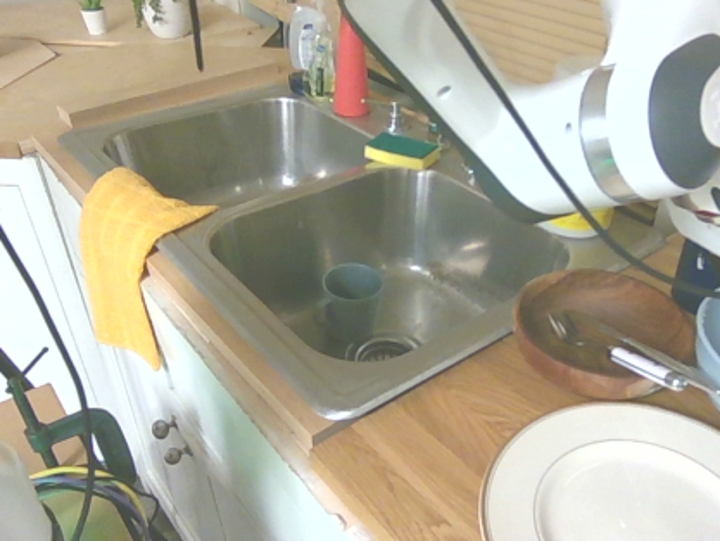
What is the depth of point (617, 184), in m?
0.44
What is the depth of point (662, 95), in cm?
40.1
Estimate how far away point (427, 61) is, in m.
0.43
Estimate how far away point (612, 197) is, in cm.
45.6
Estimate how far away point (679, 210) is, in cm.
62.1
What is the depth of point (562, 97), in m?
0.46
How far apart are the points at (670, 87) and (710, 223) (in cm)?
21.2
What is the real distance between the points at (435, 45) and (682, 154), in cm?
16.5
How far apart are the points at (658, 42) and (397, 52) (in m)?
0.16
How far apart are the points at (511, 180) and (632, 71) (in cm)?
11.1
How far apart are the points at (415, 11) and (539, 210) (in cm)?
18.9
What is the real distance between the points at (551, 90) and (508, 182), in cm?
6.9
